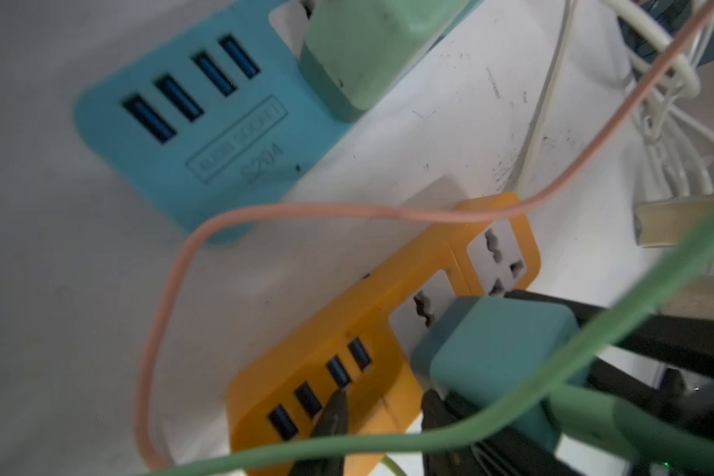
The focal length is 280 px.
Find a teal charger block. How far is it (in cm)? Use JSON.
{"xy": [210, 124], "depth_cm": 8.3}
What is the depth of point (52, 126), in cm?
8.8
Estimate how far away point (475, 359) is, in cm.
9.0
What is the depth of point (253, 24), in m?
0.090
